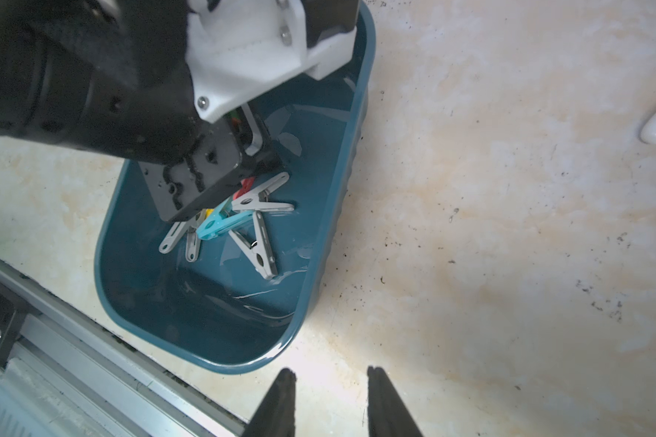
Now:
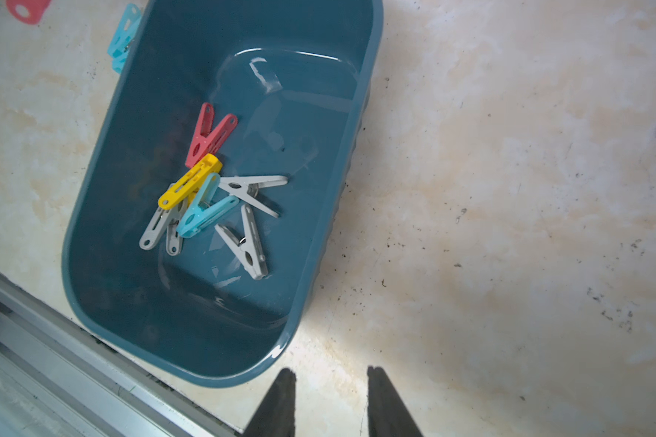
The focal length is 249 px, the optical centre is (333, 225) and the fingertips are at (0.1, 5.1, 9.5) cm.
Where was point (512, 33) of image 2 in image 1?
[497, 46]
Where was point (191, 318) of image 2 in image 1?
[206, 316]
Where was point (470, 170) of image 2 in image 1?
[461, 172]
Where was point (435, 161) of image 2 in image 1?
[428, 165]
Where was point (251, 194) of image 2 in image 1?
[261, 201]
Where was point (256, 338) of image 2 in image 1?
[265, 332]
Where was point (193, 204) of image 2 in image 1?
[214, 212]
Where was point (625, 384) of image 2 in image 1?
[618, 372]
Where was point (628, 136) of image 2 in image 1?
[609, 136]
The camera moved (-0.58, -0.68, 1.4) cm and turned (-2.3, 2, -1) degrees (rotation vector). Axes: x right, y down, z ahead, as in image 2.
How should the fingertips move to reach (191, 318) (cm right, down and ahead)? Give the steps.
In image 1: (206, 316)
Lens distortion: small
Corrected for the turn = (206, 316) rotated by (2.3, -2, 1) degrees = (195, 304)
Shift in y = 304 - 318 = -14 px
Pixels from centre = 304 - 225 = 79 px
Depth = (focal length · move down - pixels from centre · move ahead) / shift = (249 · (-0.68) - 79 · 1.4) / (-14) = (-169.32 - 110.6) / (-14) = -279.92 / (-14) = 20.0 cm
Right of the camera ≈ -11.4 cm
Down from the camera ≈ 7.0 cm
Offset = (right, down, depth) - fingertips = (-11.4, 7.0, 20.0) - (0.1, 5.1, 9.5) = (-11.5, 1.9, 10.5) cm
If I closed now, would that point be between the fingertips? no
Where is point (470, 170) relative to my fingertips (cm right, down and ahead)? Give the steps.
In image 1: (461, 172)
Lens distortion: small
Corrected for the turn = (461, 172) rotated by (2.3, -2, 1) degrees = (452, 165)
Shift in x = 452 - 470 = -18 px
Pixels from centre = 452 - 333 = 119 px
Depth = (focal length · move right - pixels from centre · move ahead) / shift = (249 · (-0.58) - 119 · 1.4) / (-18) = (-144.42 - 166.6) / (-18) = -311.02 / (-18) = 17.3 cm
Right of the camera ≈ 9.5 cm
Down from the camera ≈ -3.6 cm
Offset = (right, down, depth) - fingertips = (9.5, -3.6, 17.3) - (0.1, 5.1, 9.5) = (9.4, -8.7, 7.8) cm
If I closed now, would that point be between the fingertips? no
